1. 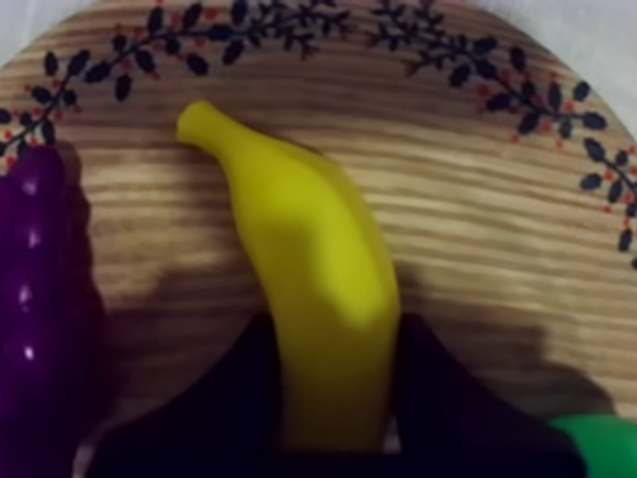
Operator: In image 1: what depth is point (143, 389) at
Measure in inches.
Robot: 5.6
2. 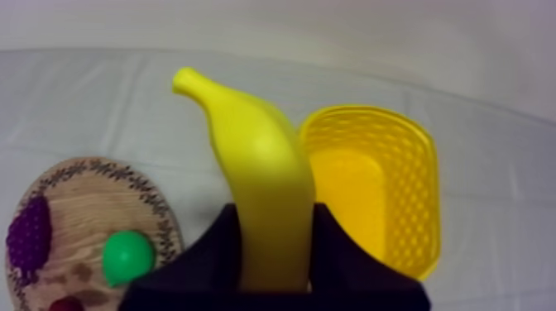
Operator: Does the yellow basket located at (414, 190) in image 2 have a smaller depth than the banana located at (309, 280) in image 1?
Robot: No.
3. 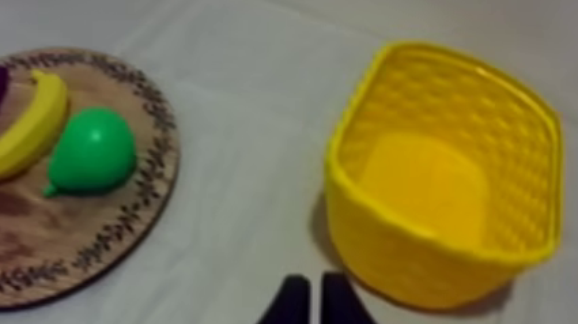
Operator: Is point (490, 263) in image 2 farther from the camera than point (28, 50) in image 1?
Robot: Yes.
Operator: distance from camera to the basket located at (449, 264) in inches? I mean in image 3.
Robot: 13.3
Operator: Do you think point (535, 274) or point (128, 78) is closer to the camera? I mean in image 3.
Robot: point (535, 274)
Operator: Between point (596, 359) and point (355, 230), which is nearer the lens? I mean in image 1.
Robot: point (355, 230)
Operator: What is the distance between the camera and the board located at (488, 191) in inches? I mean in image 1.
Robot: 5.3
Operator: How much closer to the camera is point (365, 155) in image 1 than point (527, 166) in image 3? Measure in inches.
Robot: 12.6
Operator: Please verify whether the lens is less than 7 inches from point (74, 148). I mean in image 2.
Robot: No.
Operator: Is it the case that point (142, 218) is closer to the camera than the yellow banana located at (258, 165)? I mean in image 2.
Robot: No.
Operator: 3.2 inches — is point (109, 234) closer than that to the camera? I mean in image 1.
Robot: No.
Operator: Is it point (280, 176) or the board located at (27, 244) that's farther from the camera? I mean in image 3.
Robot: point (280, 176)
